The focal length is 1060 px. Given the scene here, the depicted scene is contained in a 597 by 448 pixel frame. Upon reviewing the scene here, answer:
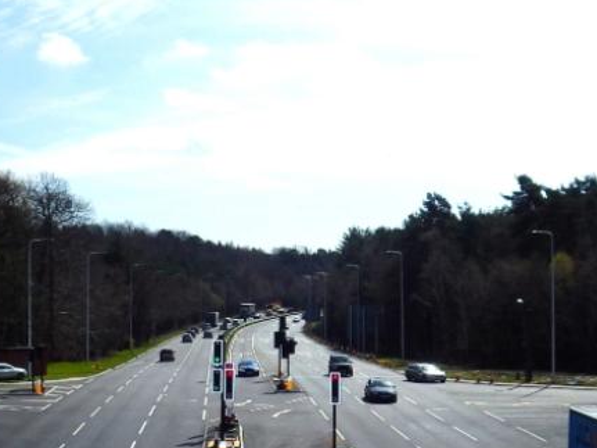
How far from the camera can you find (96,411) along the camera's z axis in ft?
195

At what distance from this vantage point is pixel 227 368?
45.7 meters

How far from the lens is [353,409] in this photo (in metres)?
58.6

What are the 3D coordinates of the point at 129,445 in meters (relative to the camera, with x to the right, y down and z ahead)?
(-7.35, 9.64, 45.73)

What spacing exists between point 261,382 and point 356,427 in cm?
2777

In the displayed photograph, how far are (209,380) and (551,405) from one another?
27828 mm

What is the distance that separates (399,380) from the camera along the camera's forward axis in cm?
7973

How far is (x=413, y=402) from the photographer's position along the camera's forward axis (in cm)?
6242

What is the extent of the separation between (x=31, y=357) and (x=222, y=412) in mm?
35226

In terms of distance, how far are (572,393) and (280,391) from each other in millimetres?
18876

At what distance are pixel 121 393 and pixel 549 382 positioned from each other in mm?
30825

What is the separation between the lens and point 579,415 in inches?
1282

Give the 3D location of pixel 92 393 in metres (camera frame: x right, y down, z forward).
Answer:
(-13.83, 11.33, 70.50)

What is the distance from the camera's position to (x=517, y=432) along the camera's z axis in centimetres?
4975

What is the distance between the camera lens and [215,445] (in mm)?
42170

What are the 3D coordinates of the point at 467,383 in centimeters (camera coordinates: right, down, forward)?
(1227, 1160, 7778)

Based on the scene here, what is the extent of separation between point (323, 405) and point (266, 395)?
22.8 ft

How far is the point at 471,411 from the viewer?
5802 centimetres
